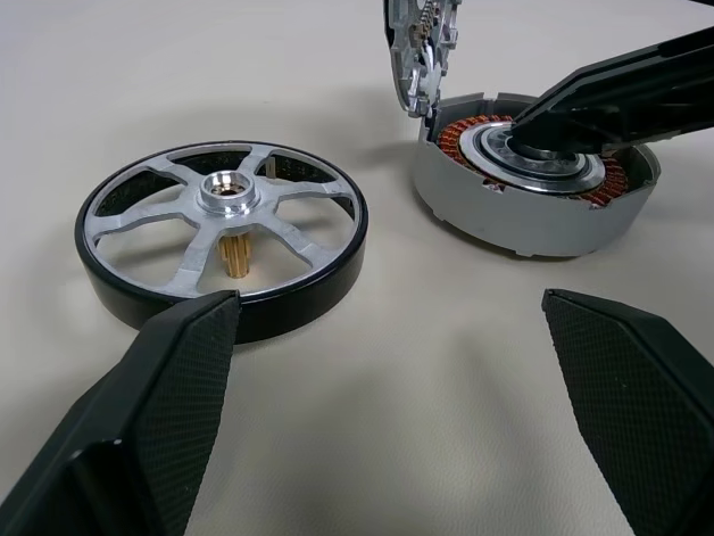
**Question:** In this image, which is closer: point [580, 348] or point [549, 108]?
**Answer:** point [580, 348]

**Question:** Please report the distance between the lens and point [431, 107]. [cm] Digits only.
**Answer:** 18.7

**Question:** Point [440, 44] or point [362, 519]: which one is farther away from the camera?
**Answer:** point [440, 44]

